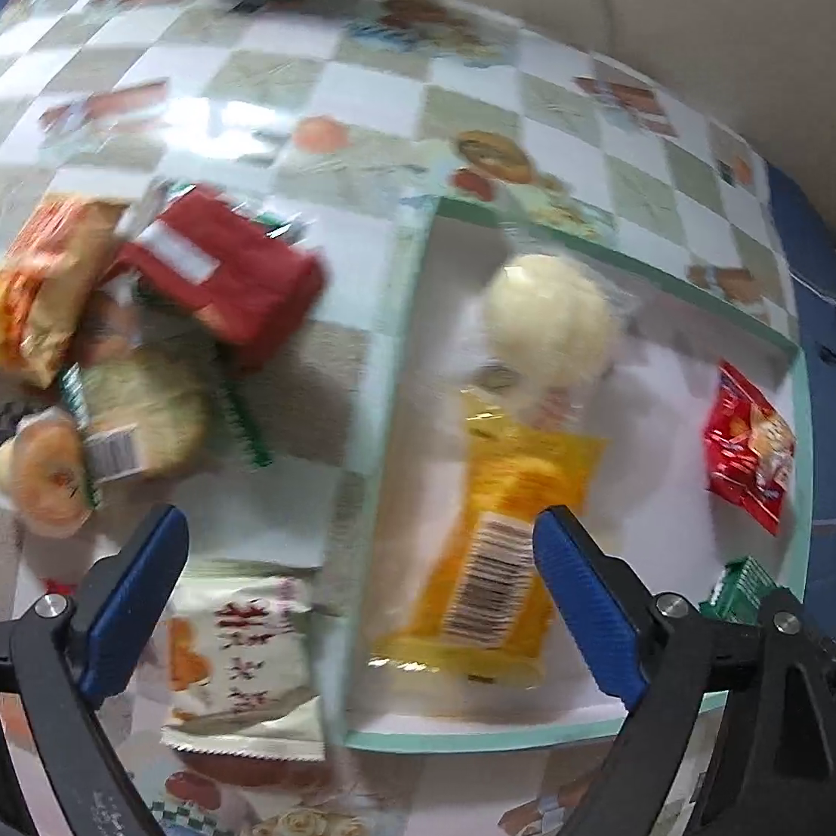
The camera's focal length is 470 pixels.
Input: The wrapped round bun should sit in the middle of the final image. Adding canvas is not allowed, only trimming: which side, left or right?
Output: Left.
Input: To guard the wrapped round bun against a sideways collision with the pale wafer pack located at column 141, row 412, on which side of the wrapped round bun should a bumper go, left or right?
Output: Left.
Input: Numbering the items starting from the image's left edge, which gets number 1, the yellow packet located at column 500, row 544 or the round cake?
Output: The round cake.
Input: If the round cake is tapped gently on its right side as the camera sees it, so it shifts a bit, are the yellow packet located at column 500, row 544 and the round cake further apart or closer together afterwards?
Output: Further apart.
